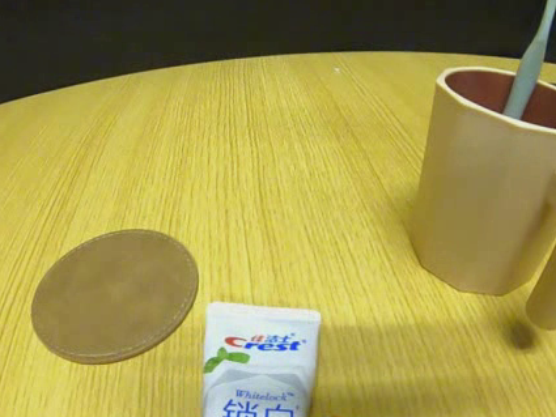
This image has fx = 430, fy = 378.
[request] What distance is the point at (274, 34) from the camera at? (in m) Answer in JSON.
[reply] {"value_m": 0.495}
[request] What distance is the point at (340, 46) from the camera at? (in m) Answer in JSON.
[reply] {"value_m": 0.521}
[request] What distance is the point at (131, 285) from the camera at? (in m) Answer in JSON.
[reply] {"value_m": 0.219}
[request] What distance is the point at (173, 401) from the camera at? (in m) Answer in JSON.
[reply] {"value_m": 0.161}
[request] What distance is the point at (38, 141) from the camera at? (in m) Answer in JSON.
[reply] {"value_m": 0.381}
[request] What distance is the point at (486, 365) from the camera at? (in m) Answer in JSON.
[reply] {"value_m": 0.172}
